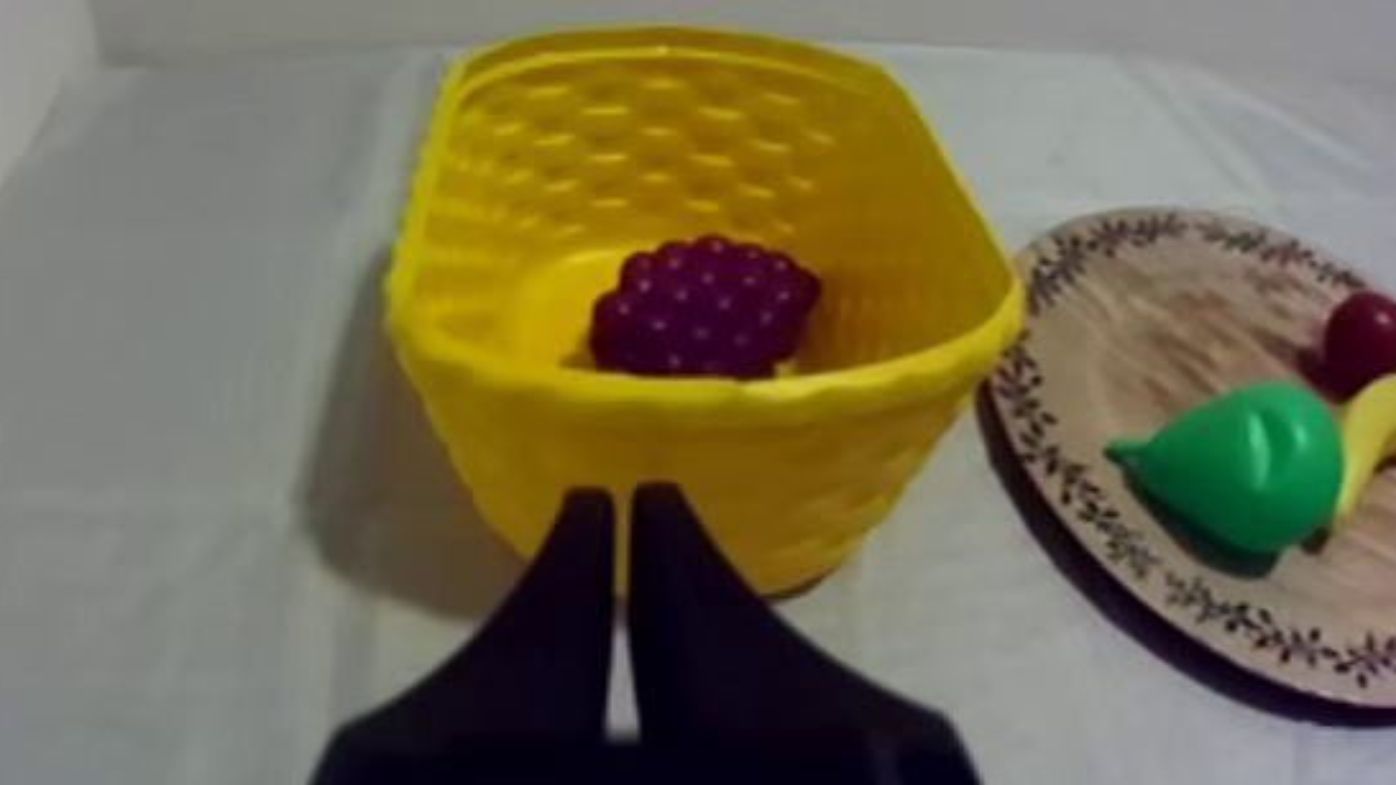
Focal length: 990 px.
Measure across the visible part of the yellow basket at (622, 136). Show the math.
True span ≈ 17.7 cm
Opposite edges: (398, 255), (999, 352)
Span in the image = √((999 - 398)² + (352 - 255)²) = 609 px
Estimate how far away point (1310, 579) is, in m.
0.32
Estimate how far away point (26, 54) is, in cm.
56.1
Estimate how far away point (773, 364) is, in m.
0.39
